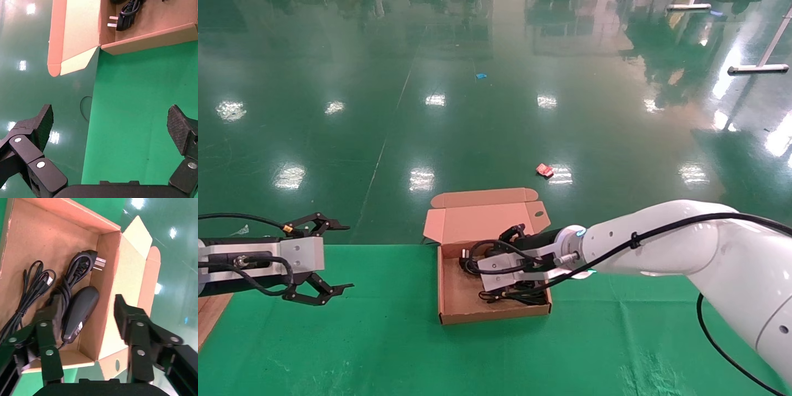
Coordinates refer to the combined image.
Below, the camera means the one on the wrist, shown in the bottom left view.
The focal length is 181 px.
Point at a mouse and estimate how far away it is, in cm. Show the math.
Location: (80, 308)
Edge pixels: (62, 337), (93, 286)
Span in pixels = √((93 - 62)² + (337 - 286)²) = 60 px
Actual span ≈ 9.6 cm
Distance from the camera = focal length × actual span / span in pixels = 181 × 9.6 / 60 = 29.0 cm
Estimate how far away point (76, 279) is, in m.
0.28
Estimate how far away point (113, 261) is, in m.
0.29
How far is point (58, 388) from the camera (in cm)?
7.0
